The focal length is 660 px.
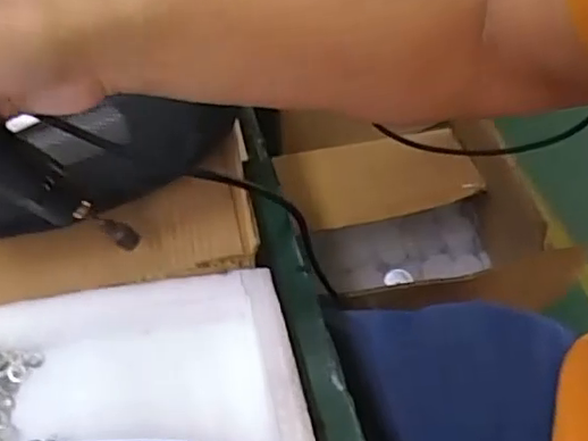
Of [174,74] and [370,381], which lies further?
[370,381]

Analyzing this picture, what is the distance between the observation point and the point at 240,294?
434 mm

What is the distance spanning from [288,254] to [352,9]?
185 mm

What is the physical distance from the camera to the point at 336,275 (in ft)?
3.83

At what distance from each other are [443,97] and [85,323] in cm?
28.1

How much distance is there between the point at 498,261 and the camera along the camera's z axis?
42.71 inches

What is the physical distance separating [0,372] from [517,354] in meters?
0.45

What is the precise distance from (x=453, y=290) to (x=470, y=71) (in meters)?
0.40

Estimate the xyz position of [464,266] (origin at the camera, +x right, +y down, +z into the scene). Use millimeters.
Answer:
(295, 78, 1181)

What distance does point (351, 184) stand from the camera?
3.317ft

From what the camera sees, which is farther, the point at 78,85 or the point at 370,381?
the point at 370,381

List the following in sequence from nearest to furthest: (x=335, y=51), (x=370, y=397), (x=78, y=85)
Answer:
(x=78, y=85), (x=335, y=51), (x=370, y=397)

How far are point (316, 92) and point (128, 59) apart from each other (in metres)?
0.12

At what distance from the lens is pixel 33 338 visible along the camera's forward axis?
42.8 cm

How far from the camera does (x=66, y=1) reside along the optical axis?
31.1 centimetres

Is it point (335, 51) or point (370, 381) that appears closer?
point (335, 51)

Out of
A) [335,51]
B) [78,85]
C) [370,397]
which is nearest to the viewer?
[78,85]

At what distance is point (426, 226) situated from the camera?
1160 millimetres

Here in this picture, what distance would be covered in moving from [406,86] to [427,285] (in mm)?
387

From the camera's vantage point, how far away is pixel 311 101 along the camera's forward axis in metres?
0.42

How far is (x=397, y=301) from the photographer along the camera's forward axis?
0.76 meters

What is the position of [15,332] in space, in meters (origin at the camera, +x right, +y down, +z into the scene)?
(-0.185, 0.073, 0.424)

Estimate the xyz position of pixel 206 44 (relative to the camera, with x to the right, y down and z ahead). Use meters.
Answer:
(-0.051, -0.101, 0.366)
